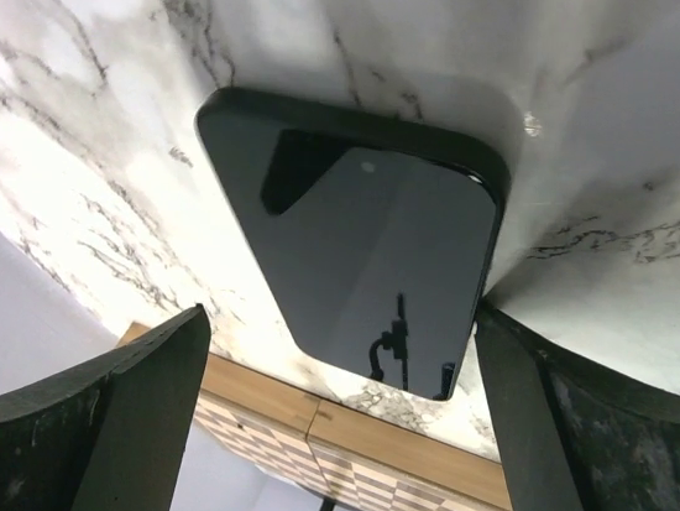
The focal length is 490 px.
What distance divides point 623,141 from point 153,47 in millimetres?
101

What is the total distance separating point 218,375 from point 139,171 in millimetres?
183

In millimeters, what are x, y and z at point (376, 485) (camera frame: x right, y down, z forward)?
(26, 162, 340)

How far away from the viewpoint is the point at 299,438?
30.0cm

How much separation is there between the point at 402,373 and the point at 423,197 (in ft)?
0.363

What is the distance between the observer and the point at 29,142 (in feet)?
0.580

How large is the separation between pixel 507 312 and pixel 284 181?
7.6 centimetres

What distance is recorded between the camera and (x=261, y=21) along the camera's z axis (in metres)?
0.094

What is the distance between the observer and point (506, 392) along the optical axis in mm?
115

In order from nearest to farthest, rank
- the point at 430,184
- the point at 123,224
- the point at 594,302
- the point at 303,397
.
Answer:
the point at 430,184 < the point at 594,302 < the point at 123,224 < the point at 303,397

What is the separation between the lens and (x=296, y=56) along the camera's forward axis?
98 millimetres

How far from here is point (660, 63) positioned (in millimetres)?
71

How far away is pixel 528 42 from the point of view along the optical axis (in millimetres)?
76

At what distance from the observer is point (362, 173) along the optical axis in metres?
0.104

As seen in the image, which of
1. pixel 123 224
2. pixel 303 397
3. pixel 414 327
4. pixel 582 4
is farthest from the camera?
pixel 303 397

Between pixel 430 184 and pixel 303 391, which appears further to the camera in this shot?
pixel 303 391

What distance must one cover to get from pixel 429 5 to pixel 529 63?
1.9 cm

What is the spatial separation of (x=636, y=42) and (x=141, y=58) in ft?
0.341

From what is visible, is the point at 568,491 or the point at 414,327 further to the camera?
the point at 414,327

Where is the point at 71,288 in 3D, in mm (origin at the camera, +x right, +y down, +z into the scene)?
(-179, 22, 330)

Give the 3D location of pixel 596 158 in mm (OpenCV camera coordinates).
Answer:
(48, -18, 88)

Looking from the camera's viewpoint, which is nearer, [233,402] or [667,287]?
[667,287]

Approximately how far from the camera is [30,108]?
156 mm
